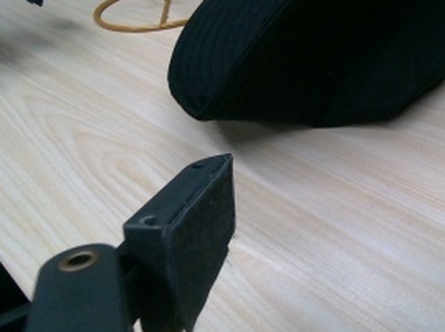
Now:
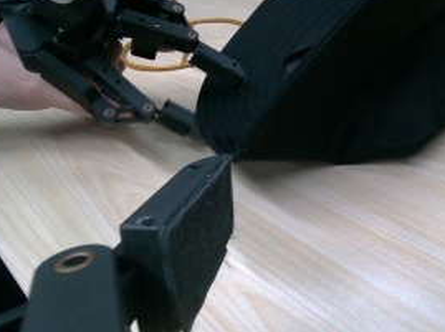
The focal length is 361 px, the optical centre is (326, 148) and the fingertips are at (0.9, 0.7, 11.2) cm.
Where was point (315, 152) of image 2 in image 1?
[293, 114]
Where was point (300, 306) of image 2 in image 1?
[290, 265]
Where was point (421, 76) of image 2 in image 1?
[406, 35]
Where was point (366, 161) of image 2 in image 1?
[347, 123]
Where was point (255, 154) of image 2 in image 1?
[228, 114]
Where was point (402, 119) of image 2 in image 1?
[388, 79]
